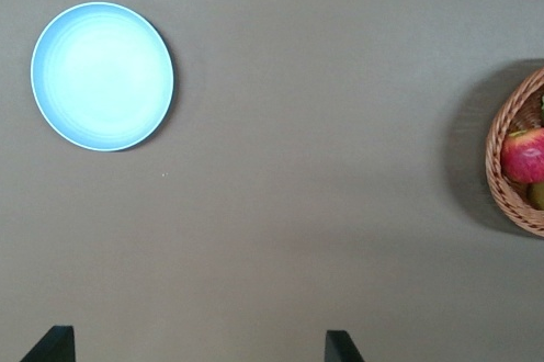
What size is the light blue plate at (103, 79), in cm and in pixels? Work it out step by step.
Real size: about 19.8 cm
Opposite edges: (49, 24), (154, 128)
Size in pixels = sqrt((154 - 49)^2 + (128 - 24)^2) = 148 px
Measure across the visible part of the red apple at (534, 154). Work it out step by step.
Real size: about 6.7 cm
Opposite edges: (530, 130), (539, 182)
Size in pixels = sqrt((539 - 530)^2 + (182 - 130)^2) = 53 px
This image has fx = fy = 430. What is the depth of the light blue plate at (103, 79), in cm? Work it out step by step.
Distance = focal length * real size / size in pixels = 430 * 19.8 / 148 = 57.5 cm
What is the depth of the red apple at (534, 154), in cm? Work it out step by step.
Distance = focal length * real size / size in pixels = 430 * 6.7 / 53 = 54.4 cm
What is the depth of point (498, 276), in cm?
64.8
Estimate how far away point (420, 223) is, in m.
0.634
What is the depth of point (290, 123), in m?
0.610
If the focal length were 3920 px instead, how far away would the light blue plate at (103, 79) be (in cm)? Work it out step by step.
Distance = focal length * real size / size in pixels = 3920 * 19.8 / 148 = 524.4 cm
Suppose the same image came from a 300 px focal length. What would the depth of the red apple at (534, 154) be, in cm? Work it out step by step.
Distance = focal length * real size / size in pixels = 300 * 6.7 / 53 = 37.9 cm
